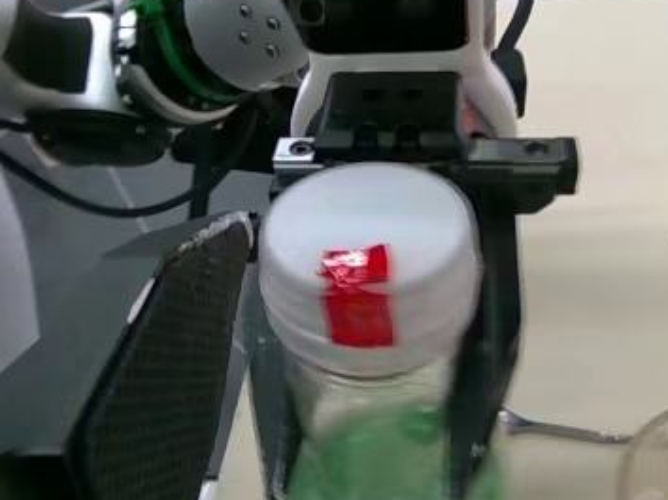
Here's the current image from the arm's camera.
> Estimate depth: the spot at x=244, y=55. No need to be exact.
32 centimeters
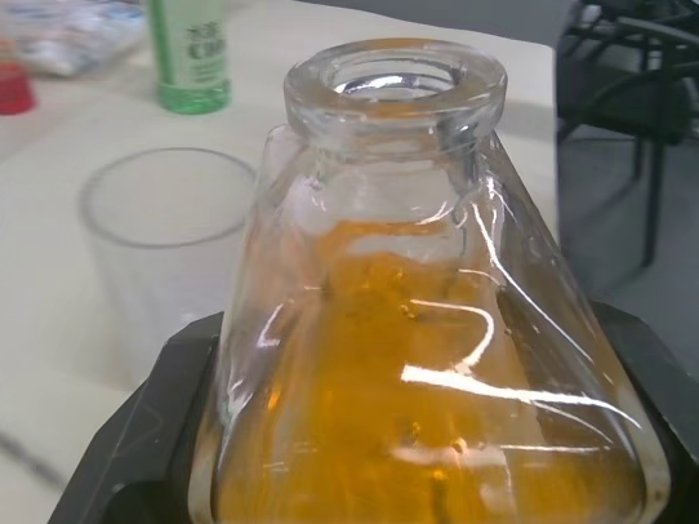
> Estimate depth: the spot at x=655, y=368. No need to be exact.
6 centimeters
